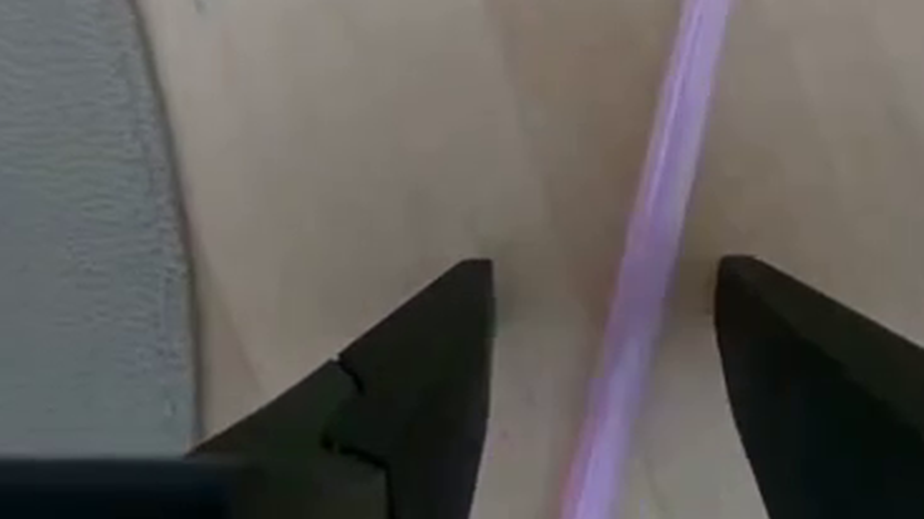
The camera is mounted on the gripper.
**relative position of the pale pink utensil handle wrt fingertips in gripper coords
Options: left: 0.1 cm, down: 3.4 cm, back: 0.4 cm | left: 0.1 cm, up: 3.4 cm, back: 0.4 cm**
left: 0.1 cm, down: 3.4 cm, back: 0.4 cm

